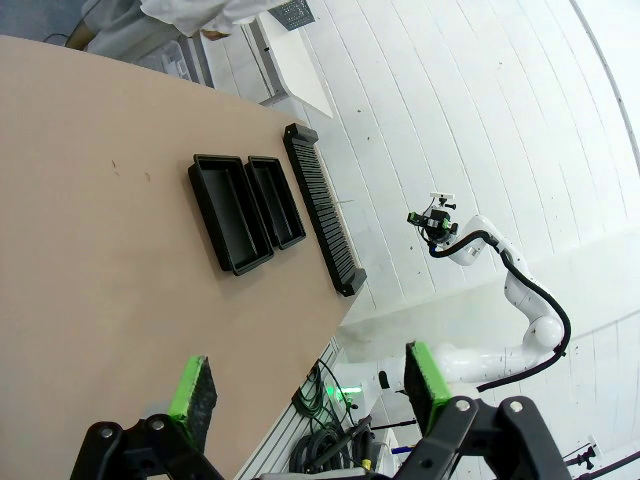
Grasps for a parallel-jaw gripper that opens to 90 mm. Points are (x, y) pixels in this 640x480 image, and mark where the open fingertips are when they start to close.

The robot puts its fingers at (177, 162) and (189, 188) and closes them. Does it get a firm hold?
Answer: No

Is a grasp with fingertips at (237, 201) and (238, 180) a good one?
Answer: Yes

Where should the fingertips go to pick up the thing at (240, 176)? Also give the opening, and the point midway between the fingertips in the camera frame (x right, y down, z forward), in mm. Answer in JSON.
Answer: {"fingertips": [[247, 253], [261, 272]], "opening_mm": 44, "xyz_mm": [-108, 30, 604]}

